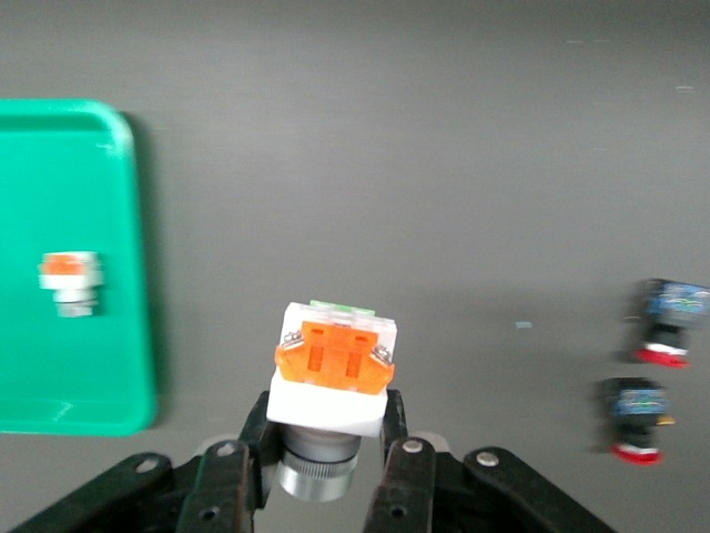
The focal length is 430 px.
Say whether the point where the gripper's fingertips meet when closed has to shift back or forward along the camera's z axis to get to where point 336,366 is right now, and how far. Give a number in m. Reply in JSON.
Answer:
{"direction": "back", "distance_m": 0.030}

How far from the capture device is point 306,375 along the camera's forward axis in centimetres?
13.4

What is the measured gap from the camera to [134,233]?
0.403 m

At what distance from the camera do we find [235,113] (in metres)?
0.404

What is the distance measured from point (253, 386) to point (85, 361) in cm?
18.5

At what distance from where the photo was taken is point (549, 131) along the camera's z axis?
0.388m

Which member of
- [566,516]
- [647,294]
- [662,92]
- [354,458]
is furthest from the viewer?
[647,294]

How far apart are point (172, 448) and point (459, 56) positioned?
1.625ft

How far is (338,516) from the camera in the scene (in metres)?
0.471

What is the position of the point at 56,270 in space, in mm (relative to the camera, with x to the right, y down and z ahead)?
(-292, -1, 412)

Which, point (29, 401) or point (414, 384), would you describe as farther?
point (29, 401)

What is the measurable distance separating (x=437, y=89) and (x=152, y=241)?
0.313 m

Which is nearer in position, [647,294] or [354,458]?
[354,458]

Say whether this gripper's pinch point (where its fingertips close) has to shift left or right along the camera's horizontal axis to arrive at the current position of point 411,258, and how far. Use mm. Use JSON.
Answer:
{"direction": "right", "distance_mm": 61}

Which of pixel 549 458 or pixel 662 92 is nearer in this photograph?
pixel 662 92

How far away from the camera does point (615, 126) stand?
0.383m

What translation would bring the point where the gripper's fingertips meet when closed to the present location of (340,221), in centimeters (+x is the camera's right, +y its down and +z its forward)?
(-0.7, -11.0, 25.1)

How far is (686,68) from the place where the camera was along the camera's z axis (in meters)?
0.371

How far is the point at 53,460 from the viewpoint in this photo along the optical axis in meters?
0.484

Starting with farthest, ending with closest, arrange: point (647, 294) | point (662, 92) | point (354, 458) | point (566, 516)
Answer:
point (647, 294), point (662, 92), point (354, 458), point (566, 516)

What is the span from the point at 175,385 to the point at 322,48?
0.370 m

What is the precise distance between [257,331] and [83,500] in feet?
1.135

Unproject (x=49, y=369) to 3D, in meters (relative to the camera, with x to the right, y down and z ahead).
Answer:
(-0.336, 0.107, 0.463)

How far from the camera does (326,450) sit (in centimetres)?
14.1

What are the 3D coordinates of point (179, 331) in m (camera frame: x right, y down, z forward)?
(-0.187, 0.063, 0.446)

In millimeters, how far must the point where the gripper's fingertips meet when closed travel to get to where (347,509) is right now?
364

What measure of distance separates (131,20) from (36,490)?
0.520 meters
